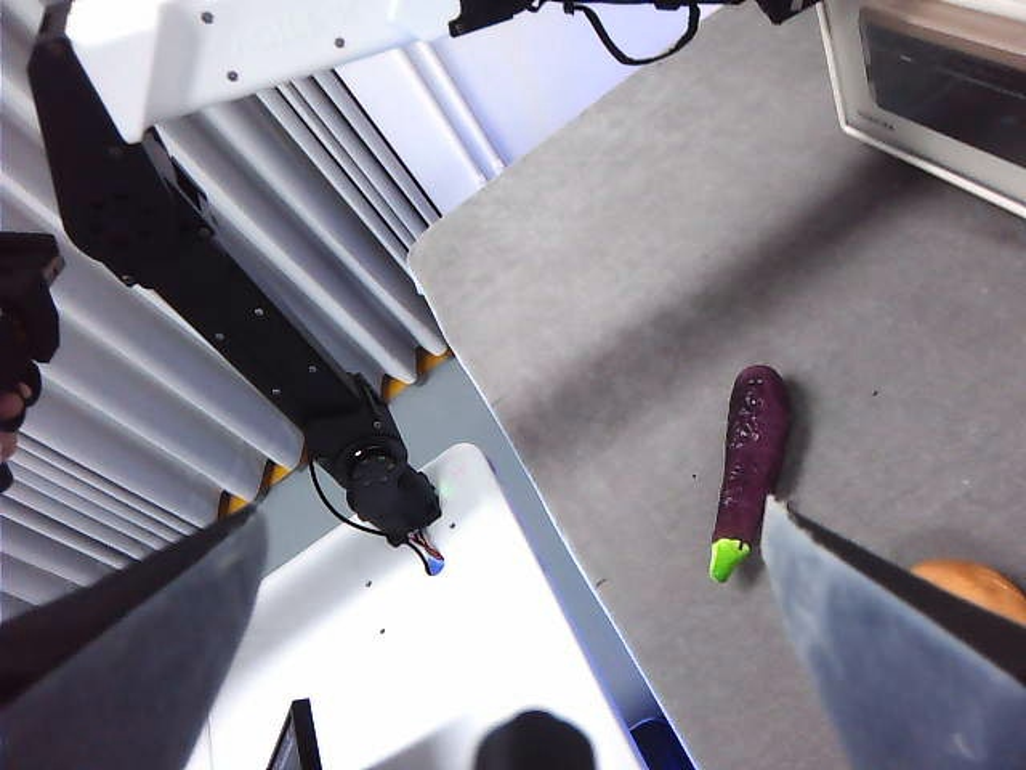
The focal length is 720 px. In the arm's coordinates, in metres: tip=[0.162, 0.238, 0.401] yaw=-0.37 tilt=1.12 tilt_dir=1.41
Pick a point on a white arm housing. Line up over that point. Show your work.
White arm housing: pixel (241, 40)
Where the gripper would land: below the picture
Offset right in the picture ≈ -0.148 m
Offset up in the picture ≈ 0.294 m
Picture right, in the arm's axes = (cos(yaw), sin(yaw)) = (cos(-0.37), sin(-0.37)) = (0.932, -0.362)
Picture up, in the arm's axes = (-sin(yaw), cos(yaw)) = (0.362, 0.932)
Move = offset right × picture right + offset up × picture up = -0.148 × (0.932, -0.362) + 0.294 × (0.362, 0.932) = (-0.032, 0.328) m
New position = tip + move = (0.162, 0.238) + (-0.032, 0.328) = (0.130, 0.566) m
Distance to move = √((-0.032)² + 0.328²) = 0.330 m
Lined up before the move (within 0.02 m)? 0.330 ≥ 0.02, so no
